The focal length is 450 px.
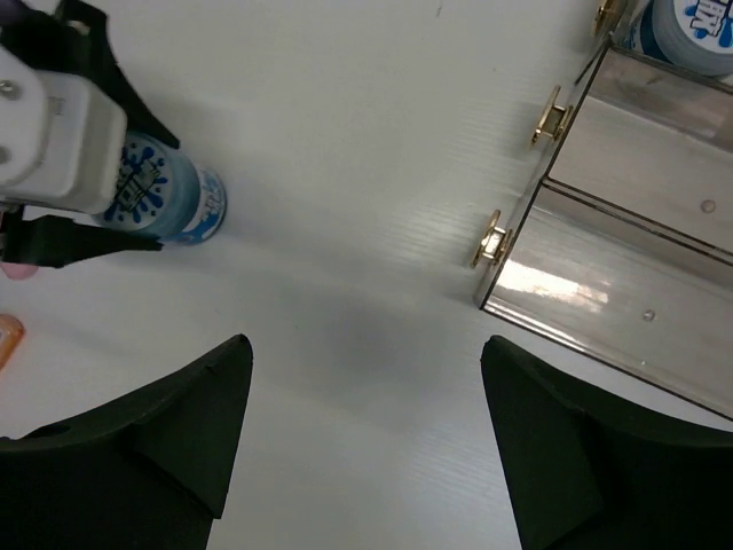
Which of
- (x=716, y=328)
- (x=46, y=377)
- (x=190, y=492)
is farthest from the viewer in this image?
(x=46, y=377)

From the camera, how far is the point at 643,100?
27.8cm

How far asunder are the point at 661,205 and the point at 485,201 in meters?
0.114

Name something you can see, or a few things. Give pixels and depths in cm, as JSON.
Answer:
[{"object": "box", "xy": [641, 218], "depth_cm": 29.5}]

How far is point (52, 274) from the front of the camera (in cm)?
36.0

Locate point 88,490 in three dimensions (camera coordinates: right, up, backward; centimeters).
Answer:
(-4.0, -3.0, -6.3)

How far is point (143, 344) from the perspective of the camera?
35.1cm

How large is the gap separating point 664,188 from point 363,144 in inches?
8.01

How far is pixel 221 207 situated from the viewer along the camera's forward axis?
0.323 metres

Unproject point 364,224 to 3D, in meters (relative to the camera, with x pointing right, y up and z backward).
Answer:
(-0.007, 0.040, -0.322)

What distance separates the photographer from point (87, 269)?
1.167 ft

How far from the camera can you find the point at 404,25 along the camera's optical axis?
1.027ft

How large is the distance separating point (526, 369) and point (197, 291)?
0.953 ft

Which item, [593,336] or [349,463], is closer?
[593,336]

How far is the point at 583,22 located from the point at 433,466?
322 mm

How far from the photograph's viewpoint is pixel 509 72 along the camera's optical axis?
30.5 centimetres

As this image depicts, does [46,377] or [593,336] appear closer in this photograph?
[593,336]

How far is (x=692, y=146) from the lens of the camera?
28.9cm
